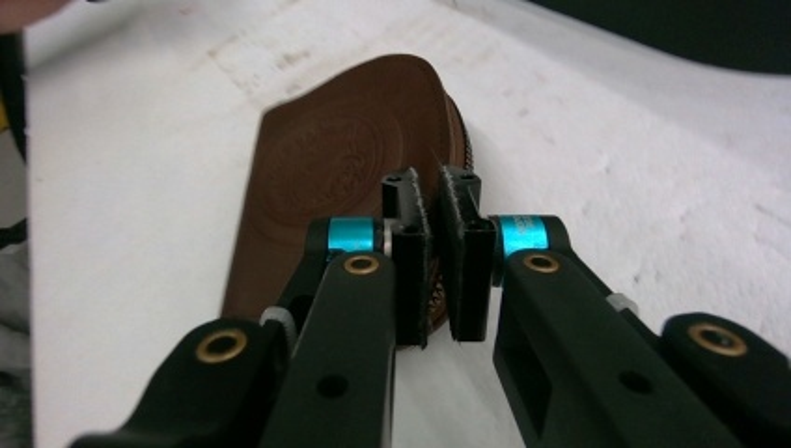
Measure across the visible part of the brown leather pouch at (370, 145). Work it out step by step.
Real span ≈ 10.3 cm
Edges: (239, 228), (448, 97)
Apparent span = √((448 - 239)² + (228 - 97)²) = 247 px
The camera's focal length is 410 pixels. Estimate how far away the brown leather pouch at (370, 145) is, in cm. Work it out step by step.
Distance = focal length × real span / apparent span = 410 × 10.3 / 247 = 17.1 cm
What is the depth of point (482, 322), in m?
0.092
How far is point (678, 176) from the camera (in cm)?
13.2
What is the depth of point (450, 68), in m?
0.197
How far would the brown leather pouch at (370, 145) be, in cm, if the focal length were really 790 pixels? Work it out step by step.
Distance = focal length × real span / apparent span = 790 × 10.3 / 247 = 32.9 cm
